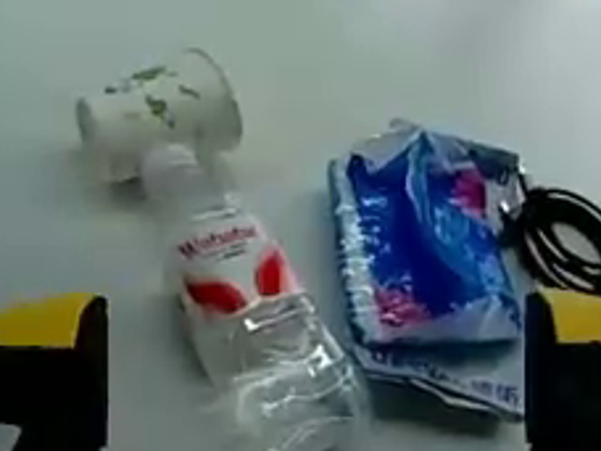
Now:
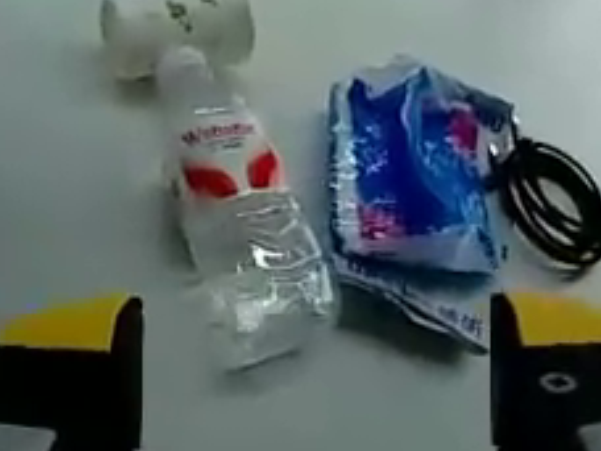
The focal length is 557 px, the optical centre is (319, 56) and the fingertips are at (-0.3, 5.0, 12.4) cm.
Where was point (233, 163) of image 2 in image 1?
[238, 273]
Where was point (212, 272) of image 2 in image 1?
[229, 385]
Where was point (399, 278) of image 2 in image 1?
[426, 360]
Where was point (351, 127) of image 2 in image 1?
[355, 206]
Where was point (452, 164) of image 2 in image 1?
[463, 228]
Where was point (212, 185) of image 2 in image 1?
[219, 300]
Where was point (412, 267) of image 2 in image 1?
[437, 346]
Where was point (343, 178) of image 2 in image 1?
[354, 262]
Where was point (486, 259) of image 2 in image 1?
[512, 324]
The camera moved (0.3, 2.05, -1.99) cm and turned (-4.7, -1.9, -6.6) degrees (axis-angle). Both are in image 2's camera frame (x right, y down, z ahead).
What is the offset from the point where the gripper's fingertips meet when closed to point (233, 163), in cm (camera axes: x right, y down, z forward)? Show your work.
Match in image 1: (238, 273)
Lens distortion: too large to triangulate
Estimated depth ≈ 25.3 cm
Right of the camera ≈ -4.0 cm
Down from the camera ≈ 5.0 cm
From the fingertips = (right, down, depth) - fingertips = (-4.0, 5.0, 25.3) - (-0.3, 5.0, 12.4) = (-3.7, 0.0, 12.9) cm
Between the fingers? no
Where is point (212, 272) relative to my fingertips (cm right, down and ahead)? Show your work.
Match in image 1: (229, 385)
Lens distortion: too large to triangulate
Estimated depth ≈ 25.0 cm
Right of the camera ≈ -5.1 cm
Down from the camera ≈ 10.4 cm
From the fingertips = (right, down, depth) - fingertips = (-5.1, 10.4, 25.0) - (-0.3, 5.0, 12.4) = (-4.8, 5.4, 12.6) cm
Between the fingers? no
